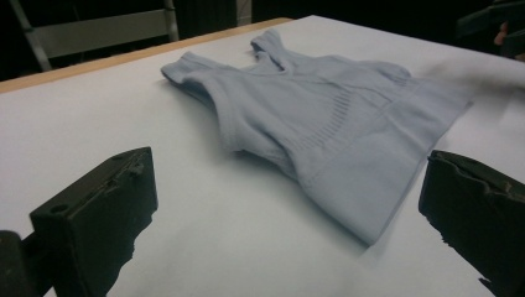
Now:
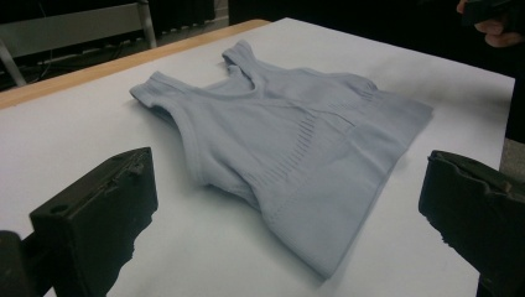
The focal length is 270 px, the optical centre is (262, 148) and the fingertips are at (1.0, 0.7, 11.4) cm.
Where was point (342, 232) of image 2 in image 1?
[383, 201]
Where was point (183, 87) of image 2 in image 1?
[214, 65]
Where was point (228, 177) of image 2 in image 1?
[263, 142]
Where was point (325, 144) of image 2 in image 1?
[361, 117]
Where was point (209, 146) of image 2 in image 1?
[244, 112]
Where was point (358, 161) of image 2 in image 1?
[397, 136]
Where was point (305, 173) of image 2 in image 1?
[342, 143]
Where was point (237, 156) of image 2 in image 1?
[272, 123]
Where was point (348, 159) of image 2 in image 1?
[386, 133]
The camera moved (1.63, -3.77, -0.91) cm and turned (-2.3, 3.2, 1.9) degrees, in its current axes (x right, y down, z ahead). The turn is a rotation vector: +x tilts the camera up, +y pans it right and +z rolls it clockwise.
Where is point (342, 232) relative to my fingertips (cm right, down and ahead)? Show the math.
In image 1: (383, 201)
Lens distortion: small
With the camera's turn undone = (383, 201) rotated by (2.3, -3.2, -1.9) degrees = (366, 185)
Shift in y = 185 - 232 = -47 px
Pixels from centre = 185 - 148 = 37 px
Depth = (focal length * move down - pixels from centre * move ahead) / shift = (270 * (-3.77) - 37 * (-0.91)) / (-47) = (-1017.9 - (-33.67)) / (-47) = -984.23 / (-47) = 20.9 cm
Right of the camera = (x - centre x) * depth / focal length = (342 - 262) * 20.9 / 270 = 6.2 cm
Down from the camera = (y - centre y) * depth / focal length = (232 - 148) * 20.9 / 270 = 6.5 cm
From the fingertips = (right, down, depth) - fingertips = (6.2, 6.5, 20.9) - (1.0, 0.7, 11.4) = (5.2, 5.8, 9.5) cm
Between the fingers? no
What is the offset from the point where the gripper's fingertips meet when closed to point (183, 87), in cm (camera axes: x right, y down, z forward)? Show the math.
In image 1: (214, 65)
Lens distortion: small
With the camera's turn undone = (214, 65) rotated by (2.3, -3.2, -1.9) degrees = (195, 54)
Shift in y = 54 - 87 = -33 px
Pixels from centre = 54 - 148 = -94 px
Depth = (focal length * move down - pixels from centre * move ahead) / shift = (270 * (-3.77) - (-94) * (-0.91)) / (-33) = (-1017.9 - 85.54) / (-33) = -1103.44 / (-33) = 33.4 cm
Right of the camera = (x - centre x) * depth / focal length = (183 - 262) * 33.4 / 270 = -9.8 cm
Down from the camera = (y - centre y) * depth / focal length = (87 - 148) * 33.4 / 270 = -7.5 cm
From the fingertips = (right, down, depth) - fingertips = (-9.8, -7.5, 33.4) - (1.0, 0.7, 11.4) = (-10.8, -8.2, 22.0) cm
Between the fingers? no
